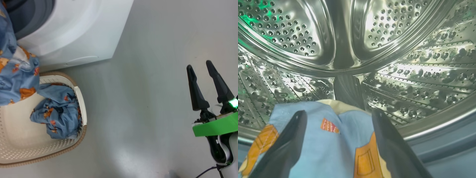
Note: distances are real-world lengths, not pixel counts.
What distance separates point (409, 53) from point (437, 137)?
0.22 metres

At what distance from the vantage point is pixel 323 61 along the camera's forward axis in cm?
38.4

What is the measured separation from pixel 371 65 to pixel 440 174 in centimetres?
27.8

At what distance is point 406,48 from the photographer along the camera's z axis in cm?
34.4

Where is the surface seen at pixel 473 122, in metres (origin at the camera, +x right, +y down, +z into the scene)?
(0.092, 0.027, 0.134)

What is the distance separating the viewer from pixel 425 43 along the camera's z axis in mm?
320

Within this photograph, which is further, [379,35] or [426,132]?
[379,35]

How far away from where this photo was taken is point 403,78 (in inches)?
12.77

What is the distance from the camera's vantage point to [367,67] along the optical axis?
0.38 meters

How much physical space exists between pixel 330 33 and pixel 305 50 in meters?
0.07

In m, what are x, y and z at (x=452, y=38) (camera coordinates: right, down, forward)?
(0.156, -0.083, 0.282)

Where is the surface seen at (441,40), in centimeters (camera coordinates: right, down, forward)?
(14.6, -8.4, 29.7)

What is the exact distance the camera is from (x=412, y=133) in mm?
160

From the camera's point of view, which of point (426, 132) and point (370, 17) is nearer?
point (426, 132)

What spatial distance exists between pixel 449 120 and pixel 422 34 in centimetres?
22.6

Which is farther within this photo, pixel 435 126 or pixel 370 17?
pixel 370 17

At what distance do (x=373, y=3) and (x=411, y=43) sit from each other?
0.367 feet

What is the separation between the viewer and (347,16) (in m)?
0.34

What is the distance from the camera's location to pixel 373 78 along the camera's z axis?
367 mm

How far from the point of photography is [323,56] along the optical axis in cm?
38.2

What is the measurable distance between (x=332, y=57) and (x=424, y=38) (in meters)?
0.20
